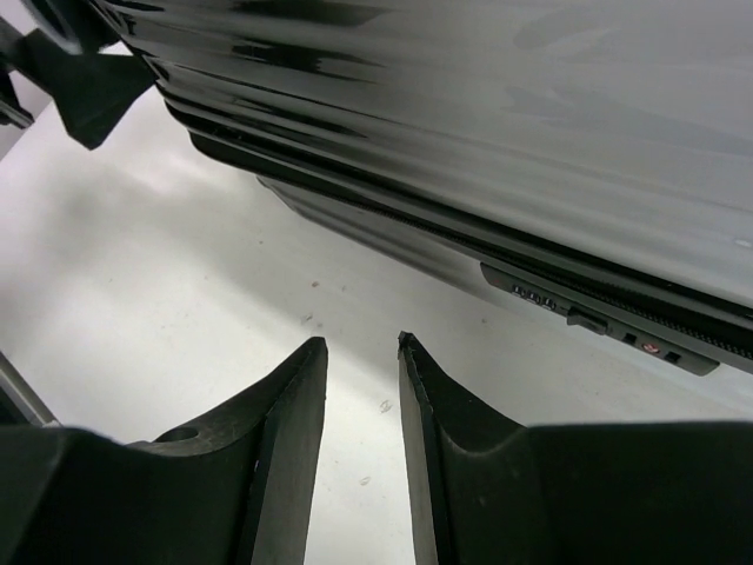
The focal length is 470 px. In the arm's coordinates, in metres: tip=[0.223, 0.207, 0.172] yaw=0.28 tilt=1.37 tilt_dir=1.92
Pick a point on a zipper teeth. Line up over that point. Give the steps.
Zipper teeth: pixel (558, 279)
Spot straight below the gripper: (457, 429)
Offset right in the picture ≈ 0.064 m
Offset up in the picture ≈ 0.031 m
Picture right, in the arm's axes = (cos(yaw), sin(yaw)) = (cos(0.28), sin(0.28)) = (0.961, 0.276)
Picture up, in the arm's axes = (-sin(yaw), cos(yaw)) = (-0.276, 0.961)
Move = offset right × picture right + offset up × picture up = 0.064 × (0.961, 0.276) + 0.031 × (-0.276, 0.961) = (0.053, 0.047) m
Target = tip + move = (0.223, 0.207) + (0.053, 0.047) = (0.276, 0.254) m
Distance to move = √(0.053² + 0.047²) = 0.071 m
Lined up before the move (within 0.02 m)? 0.071 ≥ 0.02, so no
